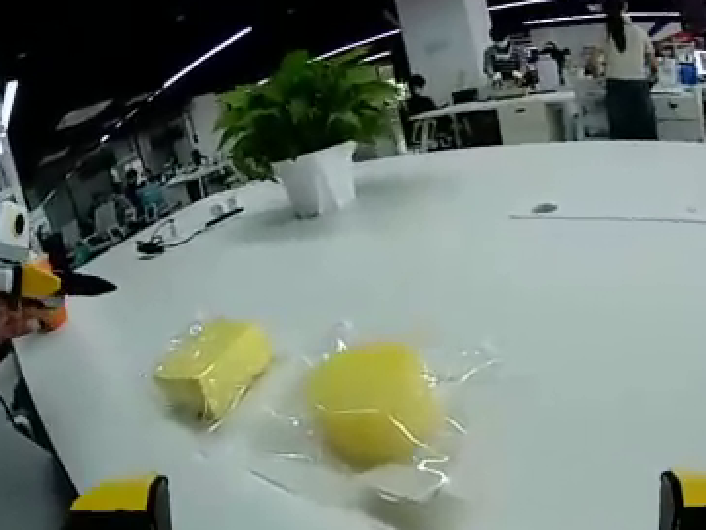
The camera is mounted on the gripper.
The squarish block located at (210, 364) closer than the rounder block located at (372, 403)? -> No.
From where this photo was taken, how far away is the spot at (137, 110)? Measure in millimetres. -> 5680 mm.
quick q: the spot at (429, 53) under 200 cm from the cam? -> No.
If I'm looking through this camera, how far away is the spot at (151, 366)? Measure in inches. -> 17.3 in.
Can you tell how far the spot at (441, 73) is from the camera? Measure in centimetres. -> 493.1 cm.
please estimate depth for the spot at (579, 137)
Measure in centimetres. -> 274.7 cm.
